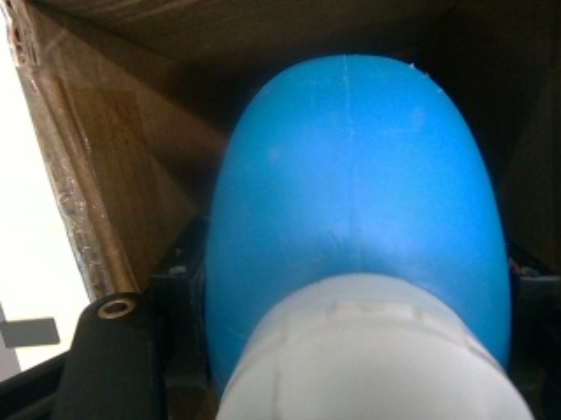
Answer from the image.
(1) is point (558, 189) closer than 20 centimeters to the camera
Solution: yep
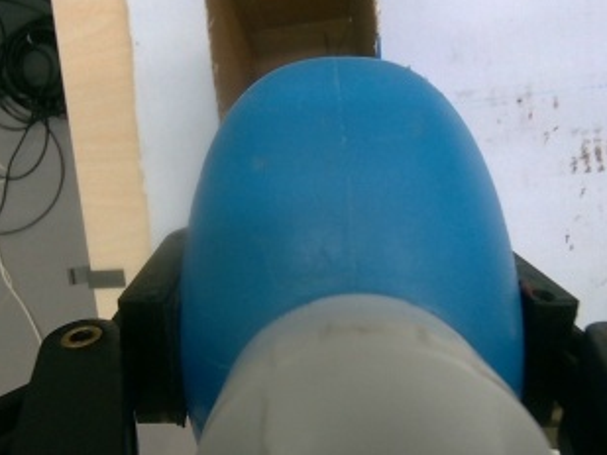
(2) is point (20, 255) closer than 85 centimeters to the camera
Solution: nope
